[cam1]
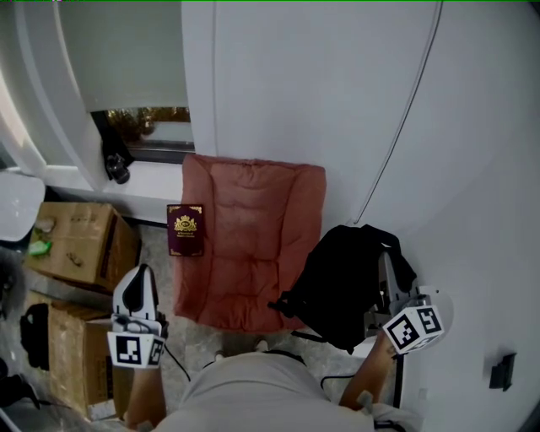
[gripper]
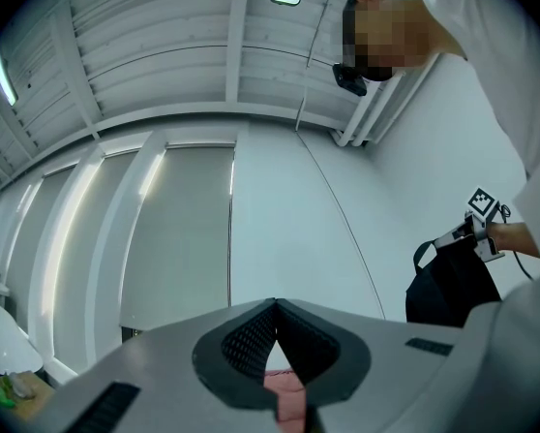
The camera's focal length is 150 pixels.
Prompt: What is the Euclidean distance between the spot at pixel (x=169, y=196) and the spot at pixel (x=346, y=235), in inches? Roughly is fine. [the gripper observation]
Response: 53 inches.

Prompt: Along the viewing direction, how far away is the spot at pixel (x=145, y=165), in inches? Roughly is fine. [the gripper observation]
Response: 41 inches.

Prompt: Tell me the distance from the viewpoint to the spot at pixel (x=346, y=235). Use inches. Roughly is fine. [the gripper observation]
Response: 34 inches.

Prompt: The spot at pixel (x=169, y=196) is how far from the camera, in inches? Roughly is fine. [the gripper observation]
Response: 41 inches.

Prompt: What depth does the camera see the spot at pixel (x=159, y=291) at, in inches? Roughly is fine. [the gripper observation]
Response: 28 inches.

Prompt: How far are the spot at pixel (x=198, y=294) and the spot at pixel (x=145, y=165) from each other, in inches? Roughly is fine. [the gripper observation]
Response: 46 inches.

